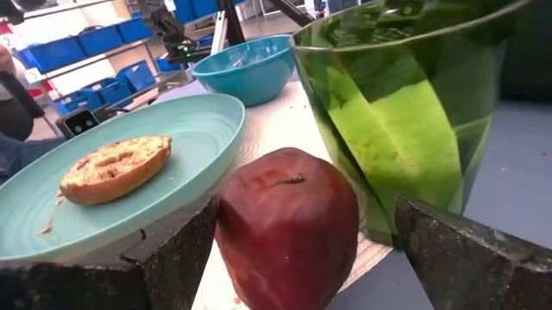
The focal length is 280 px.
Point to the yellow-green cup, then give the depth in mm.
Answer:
(405,113), 100 mm

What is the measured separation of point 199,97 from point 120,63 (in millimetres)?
4104

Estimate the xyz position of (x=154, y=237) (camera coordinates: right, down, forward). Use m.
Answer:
(-0.030, 0.020, 0.069)

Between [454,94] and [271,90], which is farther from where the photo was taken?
[271,90]

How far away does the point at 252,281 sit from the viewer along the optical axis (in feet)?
0.331

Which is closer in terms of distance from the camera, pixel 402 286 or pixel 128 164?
pixel 402 286

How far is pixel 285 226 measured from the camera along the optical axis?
0.096 meters

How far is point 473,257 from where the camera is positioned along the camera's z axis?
0.067 meters

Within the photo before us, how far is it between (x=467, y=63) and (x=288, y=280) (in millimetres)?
93

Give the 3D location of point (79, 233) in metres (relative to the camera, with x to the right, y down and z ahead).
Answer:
(-0.164, 0.064, 0.229)

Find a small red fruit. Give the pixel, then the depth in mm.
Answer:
(289, 227), 96 mm

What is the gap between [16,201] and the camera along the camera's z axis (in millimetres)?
274

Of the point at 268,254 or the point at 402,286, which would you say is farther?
the point at 402,286

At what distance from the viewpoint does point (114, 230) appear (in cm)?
17.1

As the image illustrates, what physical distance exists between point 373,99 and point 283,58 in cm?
25.4

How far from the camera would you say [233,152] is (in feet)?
0.752

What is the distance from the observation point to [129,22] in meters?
3.403

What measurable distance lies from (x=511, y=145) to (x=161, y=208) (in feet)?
0.816

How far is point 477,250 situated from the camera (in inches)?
2.60
